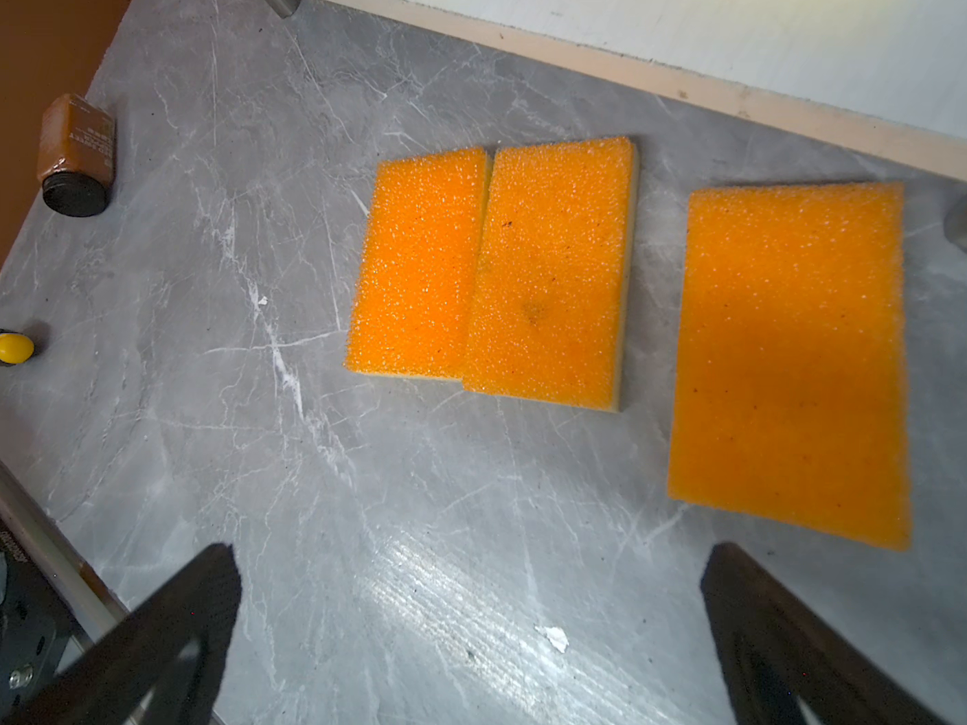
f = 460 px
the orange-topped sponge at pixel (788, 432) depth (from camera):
16 cm.
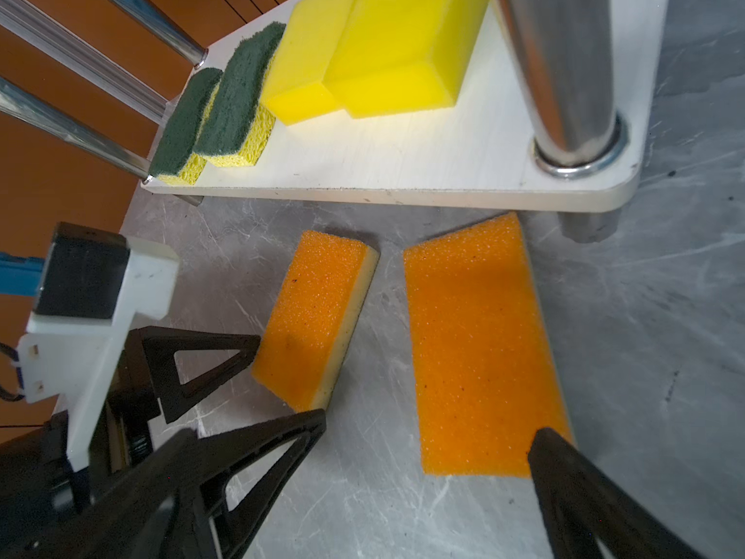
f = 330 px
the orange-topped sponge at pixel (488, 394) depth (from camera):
15 cm.
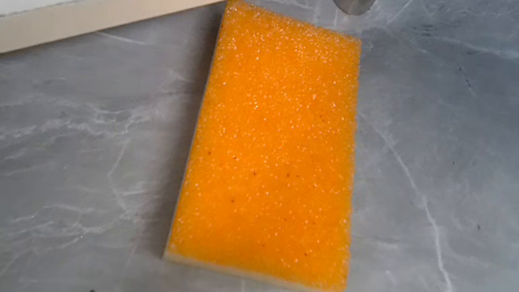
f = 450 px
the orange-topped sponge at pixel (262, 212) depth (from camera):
18 cm.
